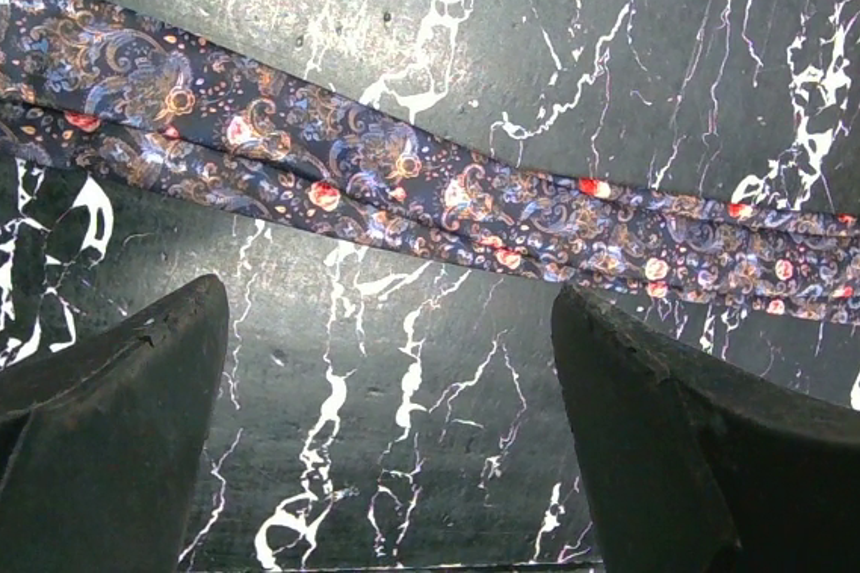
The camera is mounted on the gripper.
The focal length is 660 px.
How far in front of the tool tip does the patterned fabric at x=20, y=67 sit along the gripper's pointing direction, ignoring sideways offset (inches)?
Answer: 2.8 inches forward.
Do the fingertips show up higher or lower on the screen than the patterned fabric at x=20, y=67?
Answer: In the shot, the fingertips appear lower than the patterned fabric at x=20, y=67.
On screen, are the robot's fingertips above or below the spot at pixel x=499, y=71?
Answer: In the photo, the robot's fingertips are below the spot at pixel x=499, y=71.
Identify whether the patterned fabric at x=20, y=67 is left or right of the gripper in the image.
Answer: Pretty sure it's left.
